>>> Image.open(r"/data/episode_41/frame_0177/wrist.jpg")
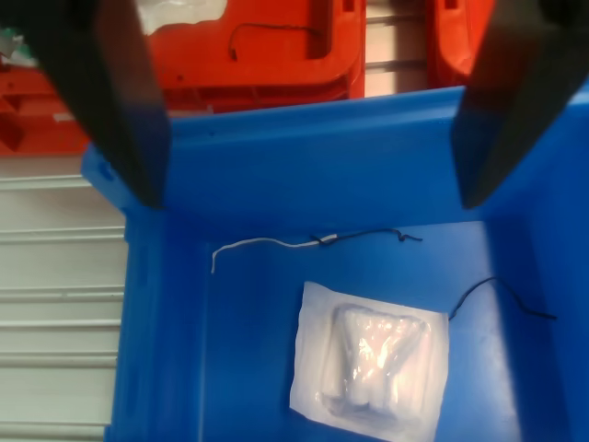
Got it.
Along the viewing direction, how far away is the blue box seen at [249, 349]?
32.5 centimetres
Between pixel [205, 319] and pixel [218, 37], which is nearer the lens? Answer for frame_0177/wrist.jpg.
Pixel [205, 319]
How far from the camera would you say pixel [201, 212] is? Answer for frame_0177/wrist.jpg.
30.8 centimetres
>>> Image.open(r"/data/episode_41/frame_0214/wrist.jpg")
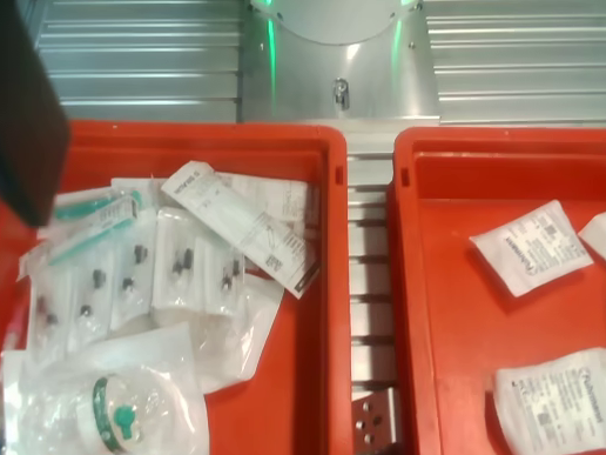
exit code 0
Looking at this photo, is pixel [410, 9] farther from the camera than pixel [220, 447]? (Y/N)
Y
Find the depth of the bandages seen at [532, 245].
61.3 centimetres
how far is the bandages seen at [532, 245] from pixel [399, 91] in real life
22.9 centimetres
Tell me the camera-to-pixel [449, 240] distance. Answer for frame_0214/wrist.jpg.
64.6 centimetres
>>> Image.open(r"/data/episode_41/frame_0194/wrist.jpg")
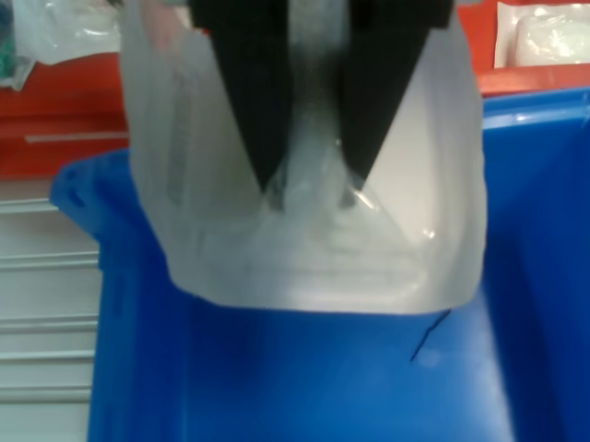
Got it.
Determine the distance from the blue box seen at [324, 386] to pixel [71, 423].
14.1 centimetres
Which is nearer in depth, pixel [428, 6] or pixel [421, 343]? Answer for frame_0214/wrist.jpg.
Pixel [421, 343]
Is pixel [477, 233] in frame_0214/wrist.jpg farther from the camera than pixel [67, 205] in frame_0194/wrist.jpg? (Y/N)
Y
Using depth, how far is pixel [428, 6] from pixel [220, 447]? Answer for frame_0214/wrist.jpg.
55.1 centimetres
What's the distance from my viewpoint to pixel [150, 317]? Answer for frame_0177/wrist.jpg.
27.4 centimetres
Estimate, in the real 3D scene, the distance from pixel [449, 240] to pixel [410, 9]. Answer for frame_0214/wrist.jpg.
30.6 centimetres
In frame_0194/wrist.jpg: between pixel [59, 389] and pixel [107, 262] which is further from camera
Pixel [59, 389]
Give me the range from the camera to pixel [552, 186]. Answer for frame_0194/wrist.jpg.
25.3 centimetres
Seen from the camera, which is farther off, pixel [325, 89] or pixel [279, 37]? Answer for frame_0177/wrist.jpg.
Pixel [279, 37]
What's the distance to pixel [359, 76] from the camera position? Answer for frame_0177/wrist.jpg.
32.7 centimetres
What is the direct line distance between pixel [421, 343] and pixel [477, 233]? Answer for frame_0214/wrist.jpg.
17.8 centimetres
